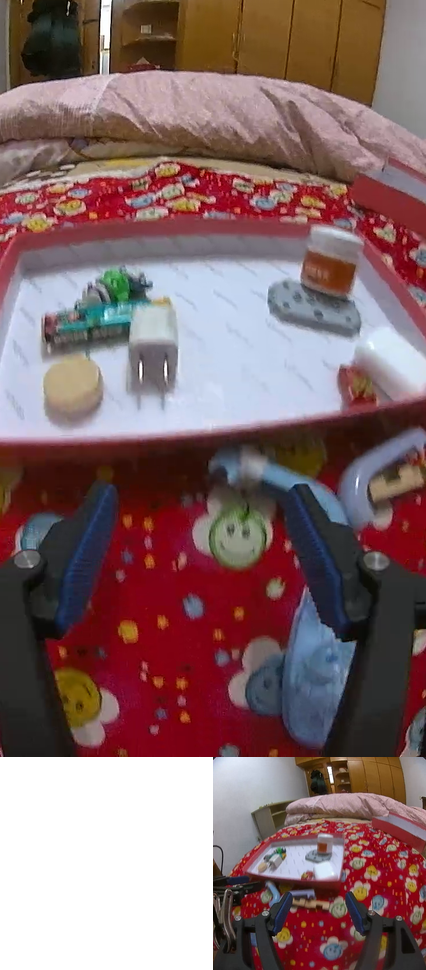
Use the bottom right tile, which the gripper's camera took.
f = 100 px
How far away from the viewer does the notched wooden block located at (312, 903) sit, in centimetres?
16.3 centimetres.
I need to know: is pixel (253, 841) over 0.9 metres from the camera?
Yes.
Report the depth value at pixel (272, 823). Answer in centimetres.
125.0 centimetres.
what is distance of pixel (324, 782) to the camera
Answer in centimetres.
229.5 centimetres.
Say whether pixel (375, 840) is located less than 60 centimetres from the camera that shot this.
Yes.
